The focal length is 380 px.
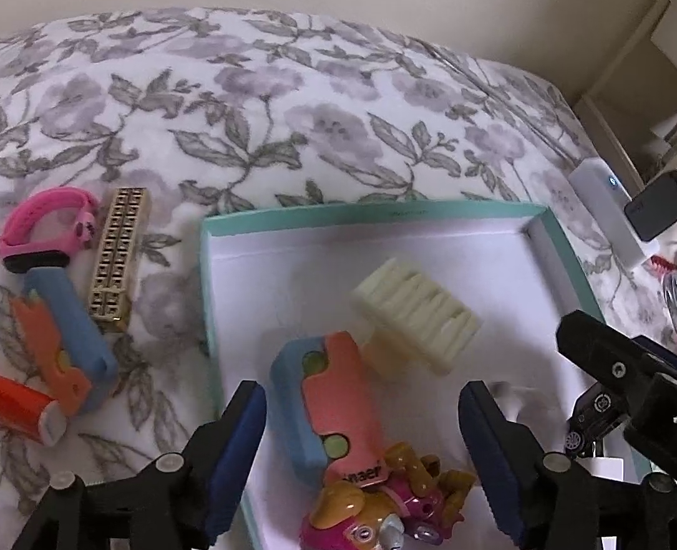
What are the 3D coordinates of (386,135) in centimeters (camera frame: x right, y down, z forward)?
(3.6, -10.6, 27.6)

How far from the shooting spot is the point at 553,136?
0.360 m

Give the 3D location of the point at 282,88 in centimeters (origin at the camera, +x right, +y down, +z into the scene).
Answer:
(-4.5, -14.7, 27.5)

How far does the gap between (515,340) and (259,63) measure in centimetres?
29.2

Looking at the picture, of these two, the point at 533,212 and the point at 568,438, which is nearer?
the point at 568,438

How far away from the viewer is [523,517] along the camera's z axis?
0.195 feet

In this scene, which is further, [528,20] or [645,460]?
[528,20]

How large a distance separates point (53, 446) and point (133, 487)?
0.379 ft

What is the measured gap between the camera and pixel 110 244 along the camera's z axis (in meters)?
0.170

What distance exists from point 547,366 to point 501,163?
18.0cm

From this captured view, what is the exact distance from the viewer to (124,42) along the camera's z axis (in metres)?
0.273

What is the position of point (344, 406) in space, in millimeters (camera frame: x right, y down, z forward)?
(2, 55, 153)

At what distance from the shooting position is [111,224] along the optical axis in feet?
0.576

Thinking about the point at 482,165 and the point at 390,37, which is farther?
the point at 390,37

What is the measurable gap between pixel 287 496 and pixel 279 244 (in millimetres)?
125

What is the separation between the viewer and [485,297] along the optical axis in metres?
0.222

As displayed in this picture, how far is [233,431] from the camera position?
0.277 feet

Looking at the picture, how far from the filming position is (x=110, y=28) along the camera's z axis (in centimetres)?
28.2

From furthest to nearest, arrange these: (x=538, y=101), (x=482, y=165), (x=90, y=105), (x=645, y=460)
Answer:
1. (x=538, y=101)
2. (x=482, y=165)
3. (x=90, y=105)
4. (x=645, y=460)

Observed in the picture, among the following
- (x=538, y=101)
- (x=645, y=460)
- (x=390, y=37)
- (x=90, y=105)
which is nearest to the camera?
(x=645, y=460)

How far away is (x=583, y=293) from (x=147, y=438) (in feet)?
0.877

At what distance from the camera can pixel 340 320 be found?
19.4cm

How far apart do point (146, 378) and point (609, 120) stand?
0.698 m
